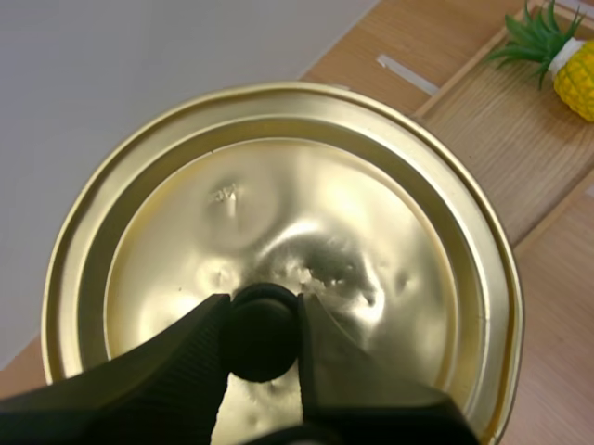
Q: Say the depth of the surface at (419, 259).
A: 13.4cm
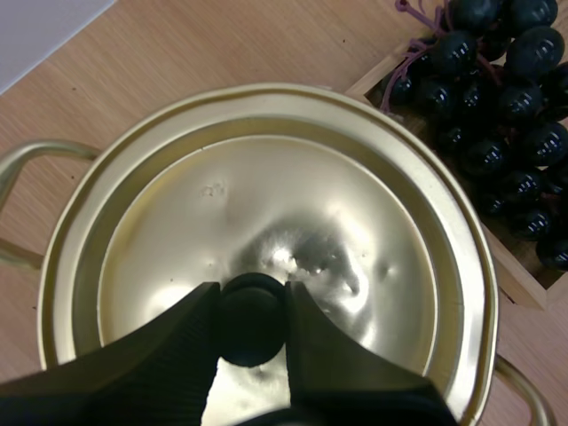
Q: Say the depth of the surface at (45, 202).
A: 20.6cm
